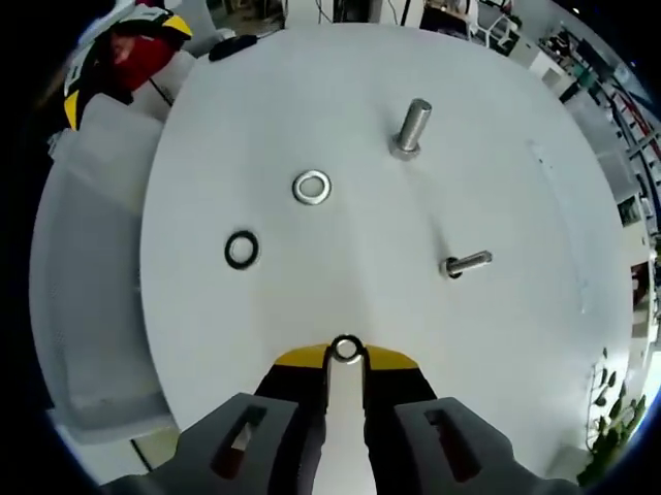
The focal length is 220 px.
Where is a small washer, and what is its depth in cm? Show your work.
Position in the image: (313, 174)
Edges: (292, 187), (331, 187)
Apparent span = 331 - 292 = 39 px
True span ≈ 3.4 cm
Distance from the camera = focal length × true span / apparent span = 220 × 3.4 / 39 = 19.2 cm
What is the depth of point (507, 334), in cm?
16.1
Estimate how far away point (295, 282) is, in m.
0.171
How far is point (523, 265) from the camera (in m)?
0.177
